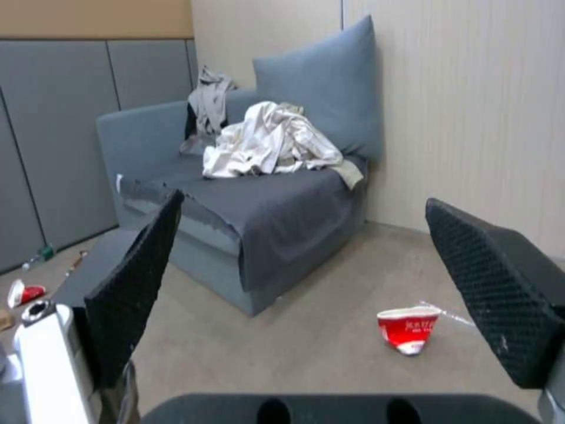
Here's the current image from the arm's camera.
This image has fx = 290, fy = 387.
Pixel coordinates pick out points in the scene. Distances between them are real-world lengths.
- the spot at 431,80–the spot at 271,304 distance: 87.3 cm.
- the spot at 271,304 range from camera: 97.9 cm.
- closer one (the spot at 502,75, the spot at 279,31): The spot at 502,75.
- the spot at 50,39 z distance from camera: 153.5 cm.
